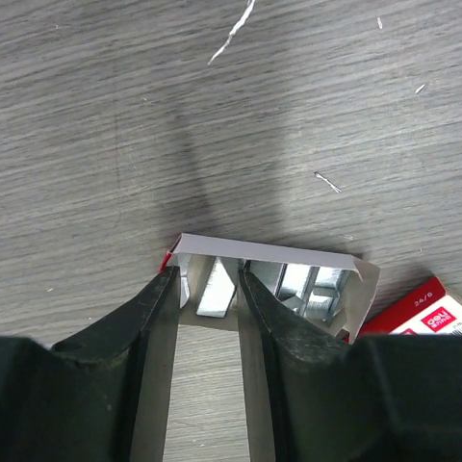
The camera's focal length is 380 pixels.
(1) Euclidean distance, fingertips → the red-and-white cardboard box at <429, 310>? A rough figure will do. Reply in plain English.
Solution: Distance from the claw tips to the red-and-white cardboard box at <429, 310> is estimated at 9cm.
